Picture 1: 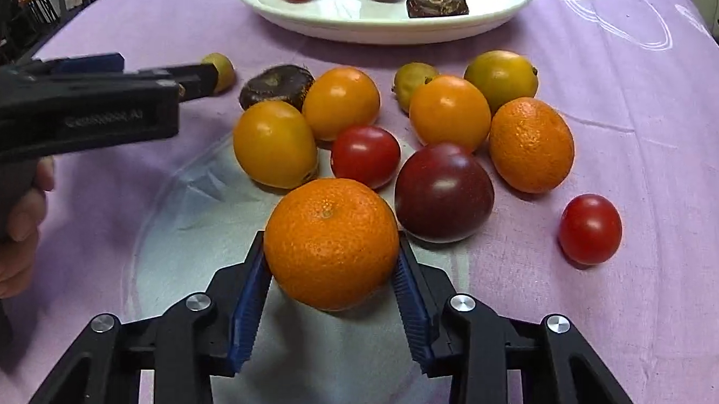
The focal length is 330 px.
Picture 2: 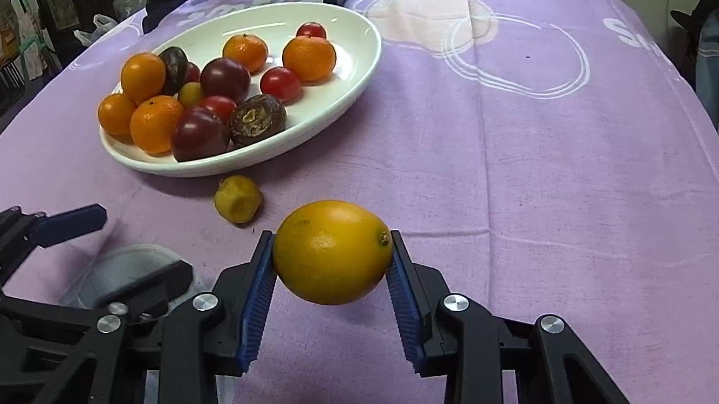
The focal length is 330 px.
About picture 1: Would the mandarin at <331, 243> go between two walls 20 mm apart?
No
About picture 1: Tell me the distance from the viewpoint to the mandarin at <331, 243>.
It's 93 mm away.
